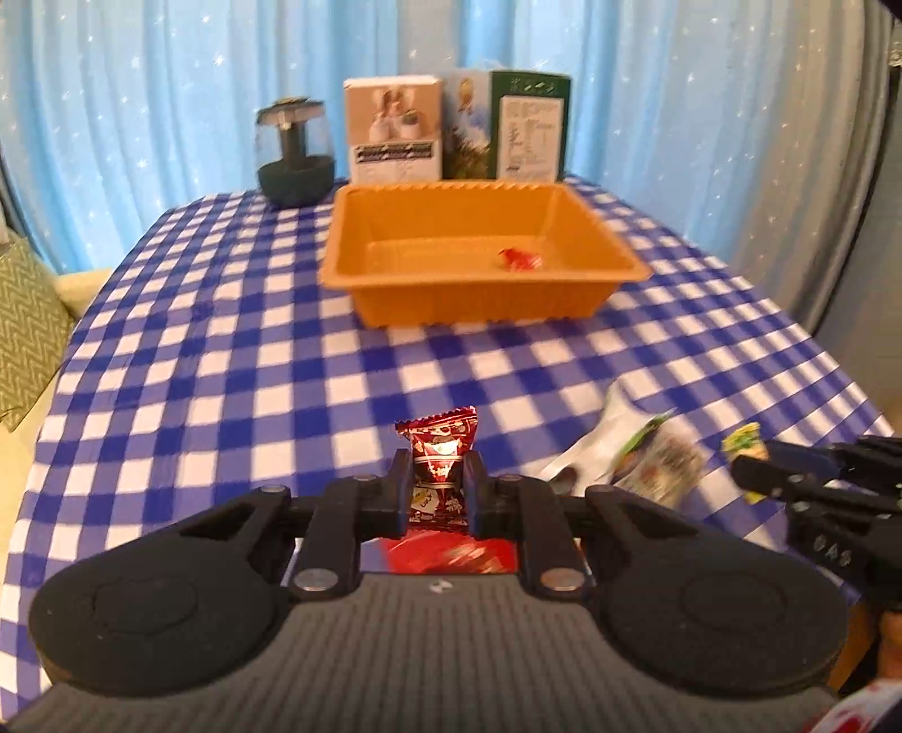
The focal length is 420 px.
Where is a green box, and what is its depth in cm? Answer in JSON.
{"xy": [505, 118], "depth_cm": 47.3}
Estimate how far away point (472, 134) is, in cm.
52.1
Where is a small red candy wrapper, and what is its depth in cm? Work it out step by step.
Location: (514, 258)
Edges: (503, 259), (542, 259)
Apparent span = 542 - 503 = 39 px
True span: about 3.9 cm
Depth = focal length * true span / apparent span = 420 * 3.9 / 39 = 42.0 cm
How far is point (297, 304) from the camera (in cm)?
38.5
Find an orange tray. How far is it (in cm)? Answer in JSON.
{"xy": [415, 255], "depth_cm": 45.1}
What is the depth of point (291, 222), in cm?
54.3
